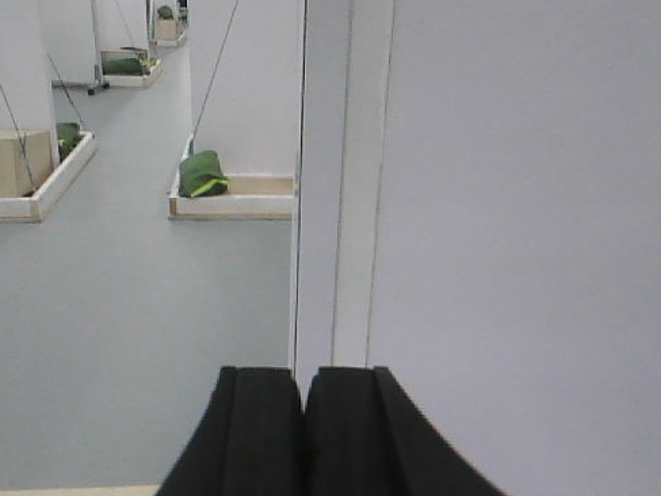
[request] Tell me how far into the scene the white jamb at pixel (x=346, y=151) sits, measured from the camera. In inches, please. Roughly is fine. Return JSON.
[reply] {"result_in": 20}
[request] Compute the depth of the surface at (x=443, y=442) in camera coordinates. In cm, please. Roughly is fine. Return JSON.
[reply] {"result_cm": 9}
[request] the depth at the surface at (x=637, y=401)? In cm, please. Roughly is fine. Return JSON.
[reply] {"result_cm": 65}
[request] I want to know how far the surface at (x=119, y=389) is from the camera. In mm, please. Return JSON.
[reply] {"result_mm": 2167}
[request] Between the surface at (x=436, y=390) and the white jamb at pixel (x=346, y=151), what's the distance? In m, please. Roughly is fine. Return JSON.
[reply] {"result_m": 0.24}
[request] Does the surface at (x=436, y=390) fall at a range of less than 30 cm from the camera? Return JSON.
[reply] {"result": false}
